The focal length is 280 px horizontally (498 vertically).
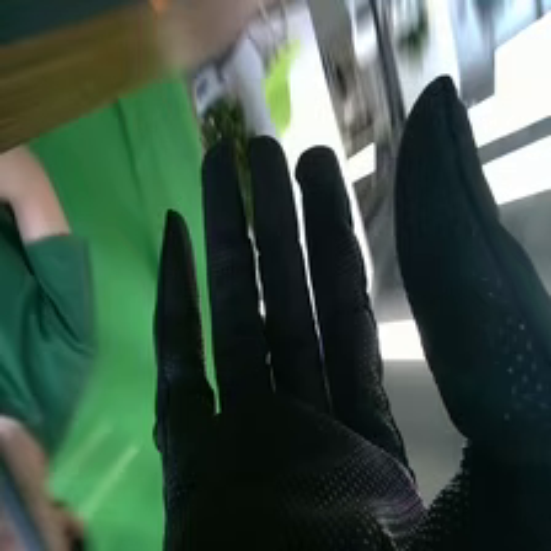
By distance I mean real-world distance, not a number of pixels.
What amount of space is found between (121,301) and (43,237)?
548 millimetres

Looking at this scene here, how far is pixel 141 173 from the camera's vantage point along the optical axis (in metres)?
1.282

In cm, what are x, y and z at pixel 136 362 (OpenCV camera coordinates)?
(-60.9, 21.5, 118.9)

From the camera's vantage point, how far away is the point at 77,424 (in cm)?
104.6

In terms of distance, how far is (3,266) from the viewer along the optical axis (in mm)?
625

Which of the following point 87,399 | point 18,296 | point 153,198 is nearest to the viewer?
point 18,296

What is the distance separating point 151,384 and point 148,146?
24.76 inches

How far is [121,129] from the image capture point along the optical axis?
1244 mm

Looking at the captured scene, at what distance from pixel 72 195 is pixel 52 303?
1.764ft

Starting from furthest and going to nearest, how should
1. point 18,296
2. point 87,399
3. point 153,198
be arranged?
point 153,198 > point 87,399 > point 18,296

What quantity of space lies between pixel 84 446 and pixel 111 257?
0.428 m

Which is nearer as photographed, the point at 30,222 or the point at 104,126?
the point at 30,222

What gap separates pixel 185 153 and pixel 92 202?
0.461 m

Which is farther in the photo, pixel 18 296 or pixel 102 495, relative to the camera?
pixel 102 495

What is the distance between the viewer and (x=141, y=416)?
118.3 centimetres

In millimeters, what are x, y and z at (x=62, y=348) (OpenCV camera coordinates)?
(-533, 103, 681)

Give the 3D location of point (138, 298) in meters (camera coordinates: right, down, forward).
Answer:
(-0.612, 0.062, 1.217)

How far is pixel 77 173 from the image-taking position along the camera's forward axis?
110.5cm

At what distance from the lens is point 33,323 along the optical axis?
64.7cm

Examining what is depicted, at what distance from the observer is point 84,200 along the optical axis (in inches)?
43.91

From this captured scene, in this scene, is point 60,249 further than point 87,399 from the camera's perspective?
No

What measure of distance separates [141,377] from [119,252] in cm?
31.8

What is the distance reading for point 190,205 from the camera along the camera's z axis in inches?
55.97
